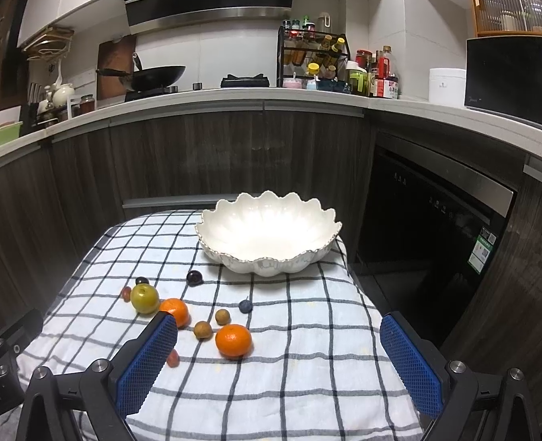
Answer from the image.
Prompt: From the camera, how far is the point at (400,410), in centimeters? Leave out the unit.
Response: 19.4

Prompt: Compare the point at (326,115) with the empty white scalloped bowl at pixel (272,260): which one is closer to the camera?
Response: empty white scalloped bowl at pixel (272,260)

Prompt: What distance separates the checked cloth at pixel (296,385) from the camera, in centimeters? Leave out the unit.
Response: 24.3

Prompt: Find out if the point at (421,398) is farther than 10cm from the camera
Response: no

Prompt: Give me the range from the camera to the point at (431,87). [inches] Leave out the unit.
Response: 28.0

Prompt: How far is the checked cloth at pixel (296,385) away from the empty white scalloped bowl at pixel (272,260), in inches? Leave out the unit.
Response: 7.3

